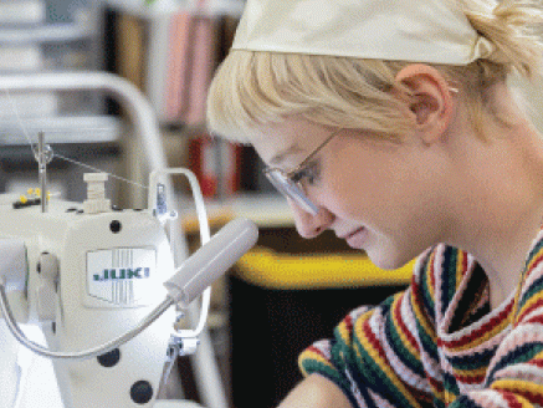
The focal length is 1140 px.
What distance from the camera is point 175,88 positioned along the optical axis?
3.41 m

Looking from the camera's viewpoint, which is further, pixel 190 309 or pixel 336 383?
pixel 336 383

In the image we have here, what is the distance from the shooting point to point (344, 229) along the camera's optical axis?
1.01 metres

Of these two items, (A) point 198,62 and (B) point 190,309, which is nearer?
(B) point 190,309

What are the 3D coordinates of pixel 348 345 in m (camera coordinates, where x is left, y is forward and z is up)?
(-0.08, 1.22, -0.15)

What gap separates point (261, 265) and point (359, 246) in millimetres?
1528

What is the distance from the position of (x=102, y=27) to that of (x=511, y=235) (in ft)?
8.75

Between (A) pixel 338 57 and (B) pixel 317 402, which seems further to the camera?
(B) pixel 317 402

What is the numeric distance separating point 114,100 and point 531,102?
256 cm

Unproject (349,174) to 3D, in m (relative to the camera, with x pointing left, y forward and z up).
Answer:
(-0.06, 0.95, 0.02)

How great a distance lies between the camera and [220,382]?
95.7 inches

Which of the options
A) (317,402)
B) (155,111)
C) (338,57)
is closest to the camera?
(338,57)

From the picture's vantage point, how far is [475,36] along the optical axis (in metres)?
0.93

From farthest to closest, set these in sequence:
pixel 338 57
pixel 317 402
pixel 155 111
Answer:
pixel 155 111
pixel 317 402
pixel 338 57

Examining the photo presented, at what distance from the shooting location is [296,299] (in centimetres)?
248

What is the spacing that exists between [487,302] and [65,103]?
7.74ft

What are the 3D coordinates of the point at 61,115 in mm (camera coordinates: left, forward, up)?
(593, 3221, 251)

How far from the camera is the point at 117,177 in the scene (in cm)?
113

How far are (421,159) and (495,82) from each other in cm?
10

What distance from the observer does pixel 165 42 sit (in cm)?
338

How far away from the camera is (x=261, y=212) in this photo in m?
3.19

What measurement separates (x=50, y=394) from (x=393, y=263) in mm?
340

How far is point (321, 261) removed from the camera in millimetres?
2506
